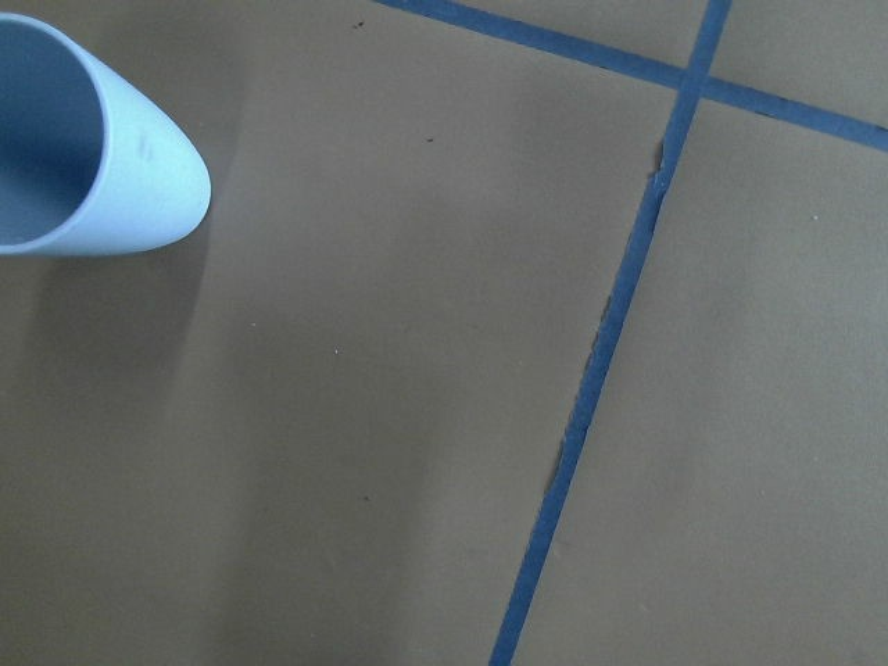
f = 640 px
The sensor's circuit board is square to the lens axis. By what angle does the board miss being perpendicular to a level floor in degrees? 86°
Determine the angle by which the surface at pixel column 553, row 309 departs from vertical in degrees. 90°
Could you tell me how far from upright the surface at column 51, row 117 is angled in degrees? 7°
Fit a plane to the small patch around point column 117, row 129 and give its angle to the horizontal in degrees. 90°
